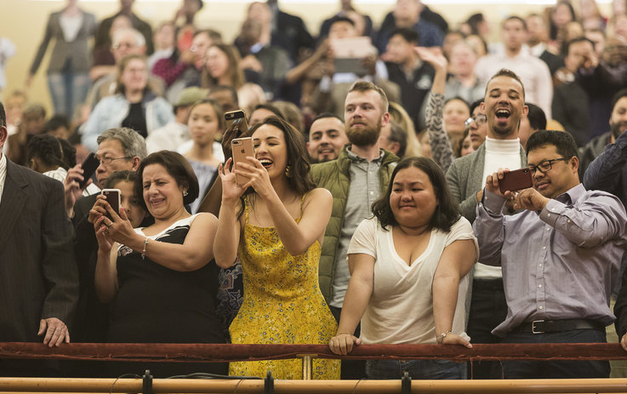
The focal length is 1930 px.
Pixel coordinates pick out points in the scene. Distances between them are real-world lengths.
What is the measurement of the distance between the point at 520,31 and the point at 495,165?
7389mm

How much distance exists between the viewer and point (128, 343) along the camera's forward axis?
7067 millimetres

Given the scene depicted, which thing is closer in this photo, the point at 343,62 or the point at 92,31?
the point at 343,62

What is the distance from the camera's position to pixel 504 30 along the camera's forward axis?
16794 mm

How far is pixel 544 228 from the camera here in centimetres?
807

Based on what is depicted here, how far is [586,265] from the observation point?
310 inches

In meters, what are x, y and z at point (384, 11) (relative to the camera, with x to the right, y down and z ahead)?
(0.84, -2.21, 22.99)

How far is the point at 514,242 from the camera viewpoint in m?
8.11

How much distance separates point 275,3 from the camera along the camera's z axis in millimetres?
19070

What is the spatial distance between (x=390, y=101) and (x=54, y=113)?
603cm

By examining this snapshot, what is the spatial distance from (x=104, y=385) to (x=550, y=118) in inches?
364

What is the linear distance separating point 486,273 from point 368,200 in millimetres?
711

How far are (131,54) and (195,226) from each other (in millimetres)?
10321

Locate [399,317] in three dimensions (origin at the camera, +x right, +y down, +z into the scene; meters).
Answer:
(0.33, 0.47, 7.43)

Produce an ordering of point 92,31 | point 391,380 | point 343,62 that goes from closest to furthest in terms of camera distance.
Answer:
point 391,380
point 343,62
point 92,31

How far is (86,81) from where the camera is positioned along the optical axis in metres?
20.1

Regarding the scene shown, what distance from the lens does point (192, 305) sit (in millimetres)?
7670

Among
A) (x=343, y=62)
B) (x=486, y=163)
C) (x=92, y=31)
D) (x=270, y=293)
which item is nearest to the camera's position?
(x=270, y=293)

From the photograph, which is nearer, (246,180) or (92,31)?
(246,180)

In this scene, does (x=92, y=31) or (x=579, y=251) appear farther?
(x=92, y=31)

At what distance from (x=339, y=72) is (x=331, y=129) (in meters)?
3.80

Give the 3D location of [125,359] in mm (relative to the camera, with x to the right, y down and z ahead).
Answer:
(-674, 583, 6926)

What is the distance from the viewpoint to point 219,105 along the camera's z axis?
1245 centimetres
